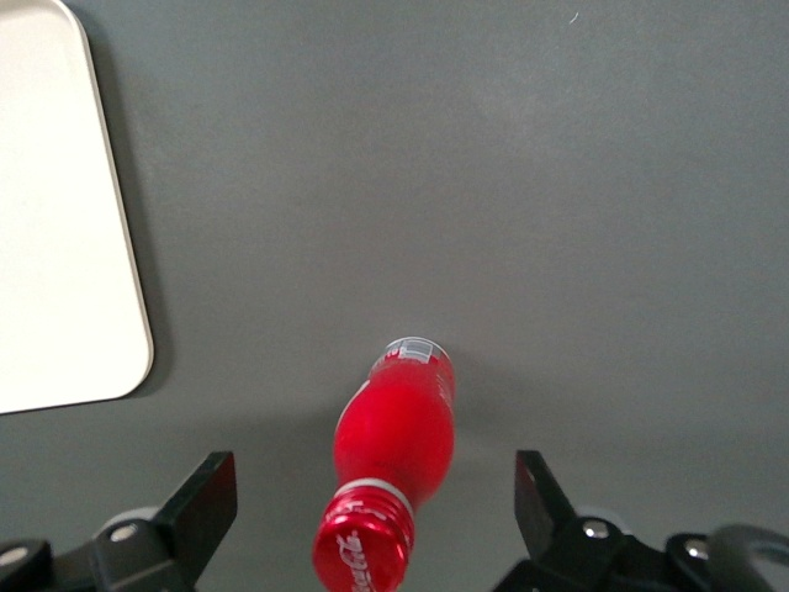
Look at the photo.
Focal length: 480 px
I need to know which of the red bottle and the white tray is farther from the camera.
My answer is the white tray.
